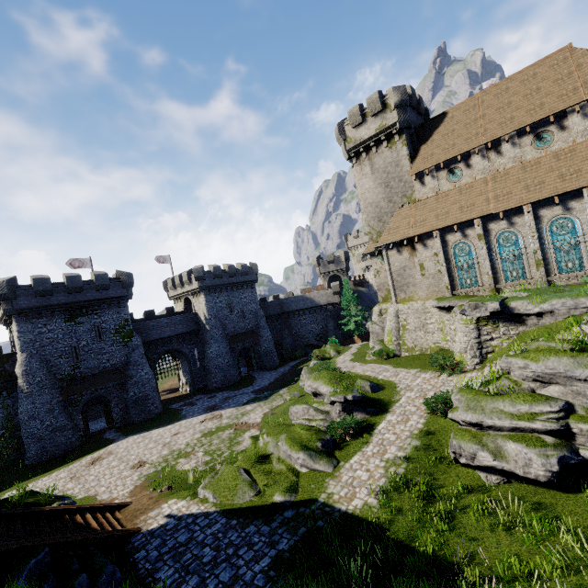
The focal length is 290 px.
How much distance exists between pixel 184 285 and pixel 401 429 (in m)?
38.2

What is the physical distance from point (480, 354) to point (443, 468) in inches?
381

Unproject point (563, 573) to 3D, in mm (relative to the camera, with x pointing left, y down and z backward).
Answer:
(-6481, 6724, -7066)

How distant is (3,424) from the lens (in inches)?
1104

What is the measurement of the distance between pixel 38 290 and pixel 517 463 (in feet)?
123

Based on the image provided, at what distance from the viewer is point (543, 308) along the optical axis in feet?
55.0

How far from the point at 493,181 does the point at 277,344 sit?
131 feet

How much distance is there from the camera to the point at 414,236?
83.3 ft

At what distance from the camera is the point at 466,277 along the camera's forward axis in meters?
23.7

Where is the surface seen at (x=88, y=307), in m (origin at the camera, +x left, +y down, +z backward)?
(22.20, 1.44, -31.78)

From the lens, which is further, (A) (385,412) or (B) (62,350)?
(B) (62,350)

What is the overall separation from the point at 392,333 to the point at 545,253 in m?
12.4

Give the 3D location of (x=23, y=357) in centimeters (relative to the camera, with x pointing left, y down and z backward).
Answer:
(2529, 597, -2748)

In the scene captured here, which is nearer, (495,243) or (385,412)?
(385,412)

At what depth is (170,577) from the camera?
30.0 feet

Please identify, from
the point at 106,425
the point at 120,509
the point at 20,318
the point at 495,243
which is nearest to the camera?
the point at 120,509

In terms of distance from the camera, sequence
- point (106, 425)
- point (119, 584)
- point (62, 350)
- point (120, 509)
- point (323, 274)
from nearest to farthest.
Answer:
point (119, 584) < point (120, 509) < point (62, 350) < point (106, 425) < point (323, 274)

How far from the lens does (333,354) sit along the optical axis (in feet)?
120

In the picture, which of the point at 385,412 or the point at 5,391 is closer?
the point at 385,412

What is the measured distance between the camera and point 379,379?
68.3 ft

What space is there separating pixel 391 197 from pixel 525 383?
74.9 ft

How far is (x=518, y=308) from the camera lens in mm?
17750

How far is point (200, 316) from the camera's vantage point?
143 feet
